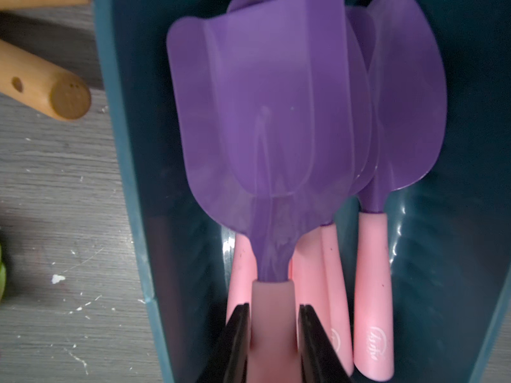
Prompt: How far in front of the tool tip does the stored purple shovels at (404, 99) sit along the approach axis, ignoring sideways offset? Answer in cm. Format: JSON
Response: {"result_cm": 6.3}

Prompt: How far in front of the tool tip does the purple shovel at (268, 116) sit along the approach axis, ignoring sideways offset? Answer in cm. Format: JSON
Response: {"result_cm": 2.5}

Prompt: How far in front of the tool tip does the dark blue box at (132, 165) sit along the approach axis, ignoring sideways offset? Answer in cm. Format: JSON
Response: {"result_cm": 1.2}

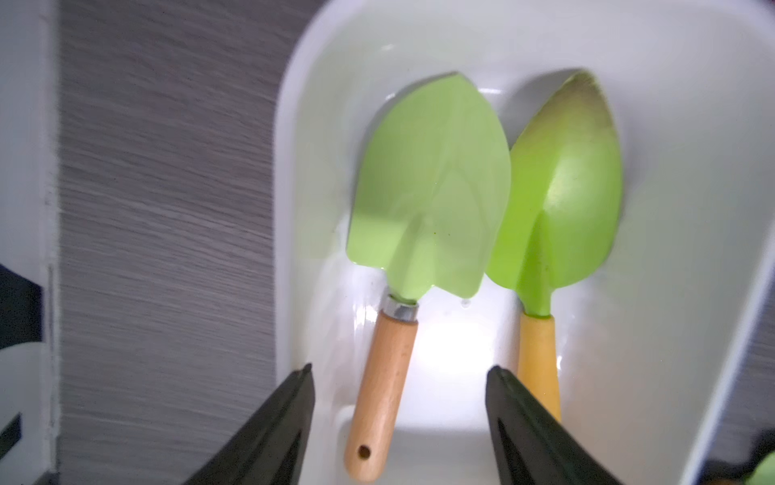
Prompt: How far in front of the tool tip does the wooden-handled shovel at (432, 189) sit along the approach axis, ignoring sideways offset? Answer in cm. Format: JSON
Response: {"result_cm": 6.0}

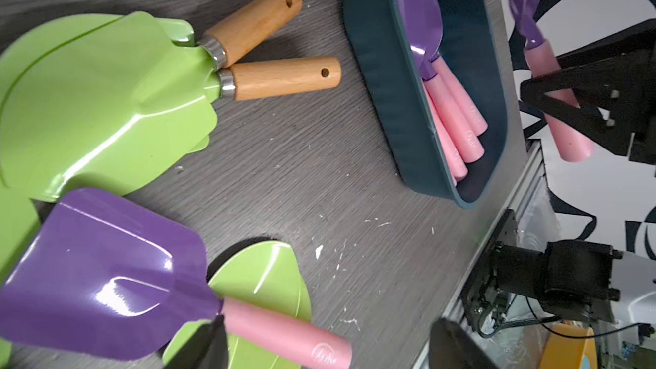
Prompt: How far in front of the tool tip does the pink handle at (286, 335) sit along the approach axis, ignoring sideways offset? Answer in cm. Format: JSON
Response: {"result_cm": 7.9}

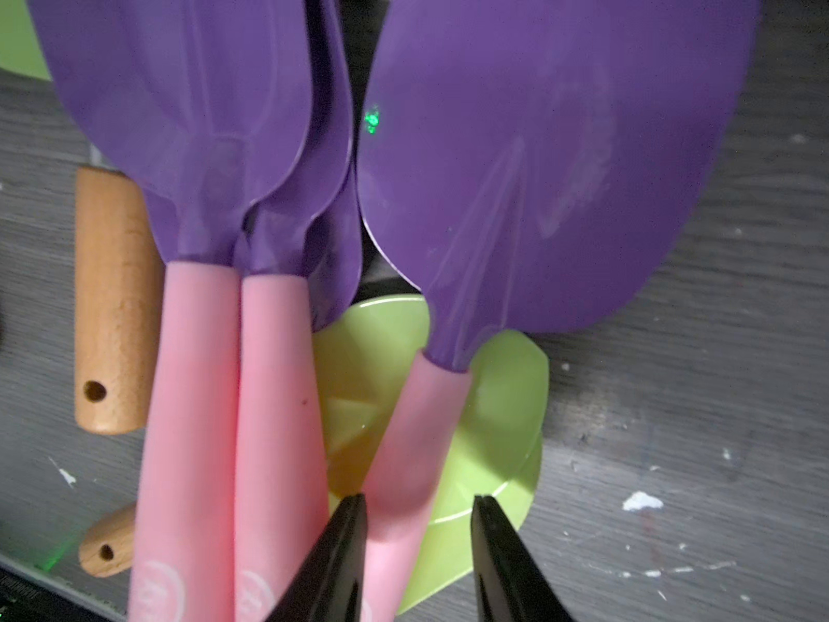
Prompt: How far in front of the tool tip does the green blade at (506, 409) sit along the approach axis, ignoring sideways offset? Answer in cm. Format: JSON
Response: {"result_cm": 1.5}

